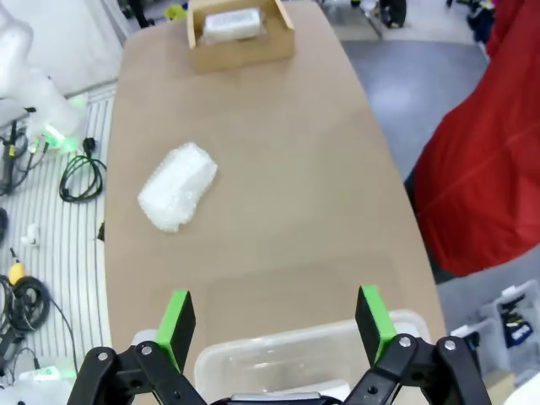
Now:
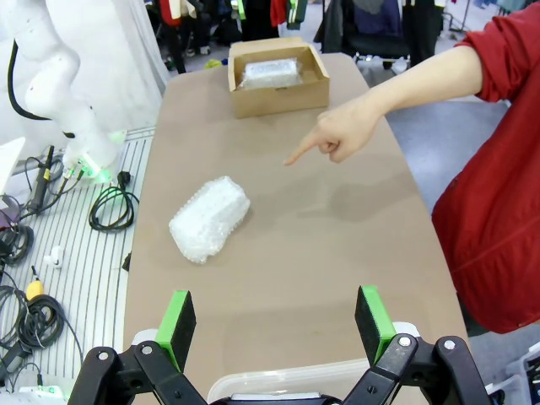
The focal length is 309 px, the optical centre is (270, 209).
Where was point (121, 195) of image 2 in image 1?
[87, 163]
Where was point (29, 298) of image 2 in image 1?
[13, 282]
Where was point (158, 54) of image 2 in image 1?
[115, 3]
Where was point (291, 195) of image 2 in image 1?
[259, 154]
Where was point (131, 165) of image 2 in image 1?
[95, 130]
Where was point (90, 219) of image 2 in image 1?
[60, 192]
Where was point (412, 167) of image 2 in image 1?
[382, 106]
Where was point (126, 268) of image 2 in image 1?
[102, 238]
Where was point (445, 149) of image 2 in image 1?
[416, 89]
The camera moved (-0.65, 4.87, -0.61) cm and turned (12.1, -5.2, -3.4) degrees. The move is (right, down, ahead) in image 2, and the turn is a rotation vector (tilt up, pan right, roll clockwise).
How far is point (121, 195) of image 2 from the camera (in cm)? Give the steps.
Same point in image 1: (87, 163)
Lens distortion: too large to triangulate
Depth by eye: about 83.2 cm
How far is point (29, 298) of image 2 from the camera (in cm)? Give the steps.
Same point in image 1: (13, 282)
Lens distortion: too large to triangulate
Depth by eye: about 63.8 cm
